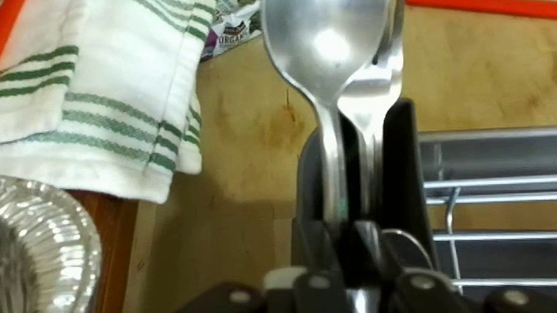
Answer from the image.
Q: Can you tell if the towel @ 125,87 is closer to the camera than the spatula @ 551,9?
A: yep
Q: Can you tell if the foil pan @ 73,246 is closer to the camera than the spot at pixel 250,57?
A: yep
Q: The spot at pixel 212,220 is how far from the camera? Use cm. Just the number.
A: 43.4
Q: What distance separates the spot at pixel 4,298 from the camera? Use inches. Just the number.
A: 7.4
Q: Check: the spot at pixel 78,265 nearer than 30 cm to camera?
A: yep
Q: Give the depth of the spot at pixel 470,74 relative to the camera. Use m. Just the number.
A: 0.508
